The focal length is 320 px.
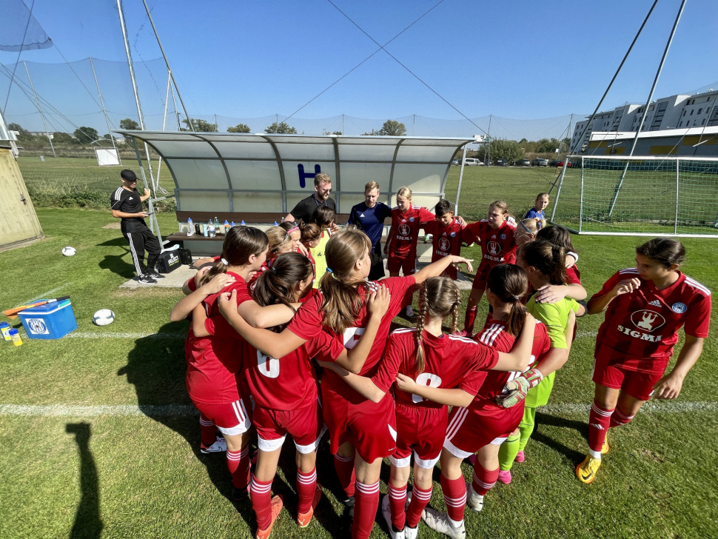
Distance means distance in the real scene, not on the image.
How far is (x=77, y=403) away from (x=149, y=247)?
383 cm

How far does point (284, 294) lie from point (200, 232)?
24.0 ft

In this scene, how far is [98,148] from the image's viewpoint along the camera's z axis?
18.6 meters

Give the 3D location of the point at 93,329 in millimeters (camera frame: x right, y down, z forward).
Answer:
(-3844, 874, 4648)

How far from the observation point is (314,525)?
87.0 inches

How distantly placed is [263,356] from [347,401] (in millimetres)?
544

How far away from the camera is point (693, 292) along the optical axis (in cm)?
221

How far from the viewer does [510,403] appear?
5.95 ft

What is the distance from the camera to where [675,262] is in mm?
2088

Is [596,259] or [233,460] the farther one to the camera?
[596,259]

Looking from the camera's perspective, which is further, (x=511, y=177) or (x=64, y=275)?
(x=511, y=177)

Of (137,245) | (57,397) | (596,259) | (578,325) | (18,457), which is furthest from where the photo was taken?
(596,259)

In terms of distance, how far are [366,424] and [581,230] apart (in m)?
11.9

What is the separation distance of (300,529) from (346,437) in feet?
2.91

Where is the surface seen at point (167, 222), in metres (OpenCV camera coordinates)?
(-6.94, -1.70, 11.64)

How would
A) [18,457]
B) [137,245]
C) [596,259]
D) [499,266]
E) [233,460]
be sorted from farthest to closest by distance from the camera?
[596,259] > [137,245] > [18,457] > [233,460] > [499,266]

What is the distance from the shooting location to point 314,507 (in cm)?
229

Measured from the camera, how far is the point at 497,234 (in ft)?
14.0

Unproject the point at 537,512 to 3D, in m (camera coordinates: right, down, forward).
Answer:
(1.28, 1.74, 2.30)

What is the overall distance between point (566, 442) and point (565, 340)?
138 cm

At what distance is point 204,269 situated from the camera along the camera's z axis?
2.09 meters

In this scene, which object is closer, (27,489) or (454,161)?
(27,489)

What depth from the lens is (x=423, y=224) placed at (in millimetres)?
5031
